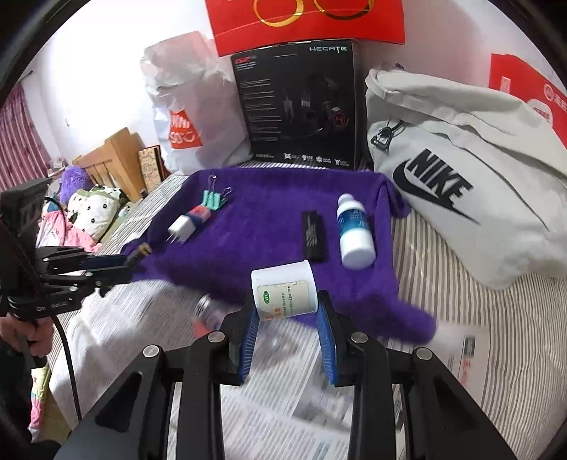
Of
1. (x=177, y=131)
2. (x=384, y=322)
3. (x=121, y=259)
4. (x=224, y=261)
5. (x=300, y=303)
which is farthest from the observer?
(x=177, y=131)

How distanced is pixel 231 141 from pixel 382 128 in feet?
0.936

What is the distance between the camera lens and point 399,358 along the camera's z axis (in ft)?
0.215

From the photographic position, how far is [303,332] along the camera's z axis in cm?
19.5

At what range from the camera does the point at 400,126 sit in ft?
0.839

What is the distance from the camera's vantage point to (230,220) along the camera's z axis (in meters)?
0.313

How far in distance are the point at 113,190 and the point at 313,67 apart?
4.210 ft

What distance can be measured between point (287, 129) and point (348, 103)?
0.123 meters

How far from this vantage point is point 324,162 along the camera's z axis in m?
0.378

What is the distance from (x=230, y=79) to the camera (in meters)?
0.333

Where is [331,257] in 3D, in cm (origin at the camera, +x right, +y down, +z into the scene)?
(4.9, 1.9, 24.3)

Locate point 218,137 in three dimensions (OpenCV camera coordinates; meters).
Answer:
(-0.135, -0.201, 0.372)

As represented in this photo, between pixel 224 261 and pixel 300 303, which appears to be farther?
pixel 224 261

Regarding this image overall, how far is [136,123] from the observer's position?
63.1 centimetres

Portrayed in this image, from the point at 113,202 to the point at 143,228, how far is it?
2.677ft

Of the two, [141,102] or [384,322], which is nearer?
[384,322]

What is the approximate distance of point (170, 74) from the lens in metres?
0.242

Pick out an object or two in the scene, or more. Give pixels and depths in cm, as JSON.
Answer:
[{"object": "white jar", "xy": [283, 292], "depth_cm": 10.5}]
